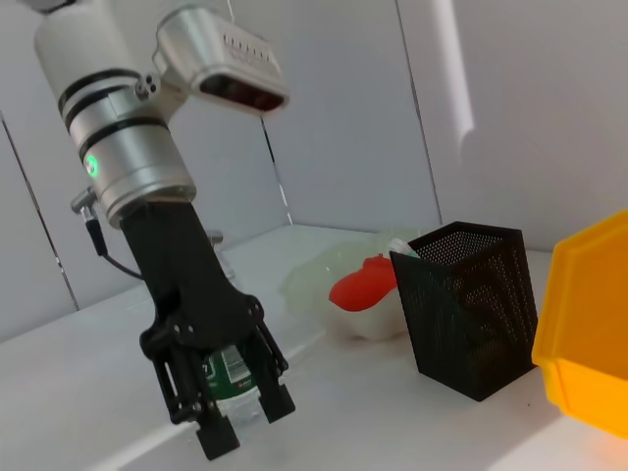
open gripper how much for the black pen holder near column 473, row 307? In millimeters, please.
around 97 millimeters

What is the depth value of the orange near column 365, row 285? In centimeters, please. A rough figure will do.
around 57 centimeters

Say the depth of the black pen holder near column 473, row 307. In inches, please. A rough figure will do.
around 17 inches

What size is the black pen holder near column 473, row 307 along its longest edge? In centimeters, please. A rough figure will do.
around 14 centimeters

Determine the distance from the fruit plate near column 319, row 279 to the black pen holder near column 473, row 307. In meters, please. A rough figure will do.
around 0.27 meters

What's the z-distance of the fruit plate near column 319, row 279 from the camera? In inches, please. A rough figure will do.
around 26 inches

